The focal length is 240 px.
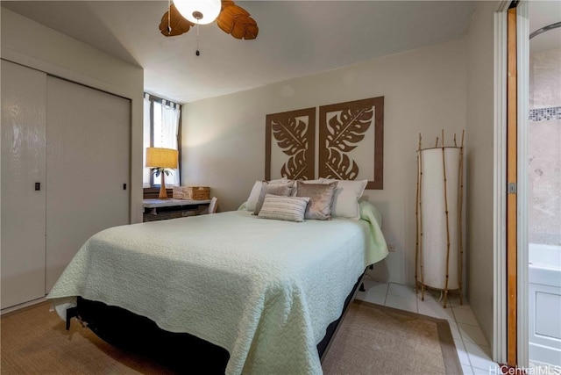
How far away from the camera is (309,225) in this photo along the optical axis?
184cm

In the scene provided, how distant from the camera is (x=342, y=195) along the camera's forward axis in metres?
2.28

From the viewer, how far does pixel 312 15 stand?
1935 mm

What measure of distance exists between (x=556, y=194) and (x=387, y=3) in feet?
7.05

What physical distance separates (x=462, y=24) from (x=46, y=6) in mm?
3437

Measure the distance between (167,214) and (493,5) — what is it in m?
3.71

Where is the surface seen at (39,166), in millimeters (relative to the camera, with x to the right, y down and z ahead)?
(-2161, -188, 2125)

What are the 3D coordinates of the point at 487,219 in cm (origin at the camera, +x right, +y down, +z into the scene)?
(134, 20, 154)

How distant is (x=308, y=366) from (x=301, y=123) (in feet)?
8.58

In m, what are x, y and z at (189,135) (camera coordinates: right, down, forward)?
(-1.55, -0.88, 4.06)

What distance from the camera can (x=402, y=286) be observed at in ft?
7.95

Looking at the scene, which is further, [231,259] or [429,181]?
[429,181]

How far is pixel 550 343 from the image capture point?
1465 millimetres

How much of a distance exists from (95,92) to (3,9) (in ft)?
2.58

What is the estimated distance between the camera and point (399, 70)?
8.24ft

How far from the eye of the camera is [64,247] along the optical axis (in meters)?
2.32

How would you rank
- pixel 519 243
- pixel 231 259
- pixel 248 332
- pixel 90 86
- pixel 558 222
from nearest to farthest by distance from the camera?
pixel 248 332
pixel 231 259
pixel 519 243
pixel 558 222
pixel 90 86

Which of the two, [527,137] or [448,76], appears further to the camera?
[448,76]

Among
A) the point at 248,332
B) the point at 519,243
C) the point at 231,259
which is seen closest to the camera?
the point at 248,332

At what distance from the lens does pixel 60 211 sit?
228 centimetres

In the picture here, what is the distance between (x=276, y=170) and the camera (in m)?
3.19

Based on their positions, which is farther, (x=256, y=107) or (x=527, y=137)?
(x=256, y=107)

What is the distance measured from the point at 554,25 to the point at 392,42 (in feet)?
3.82
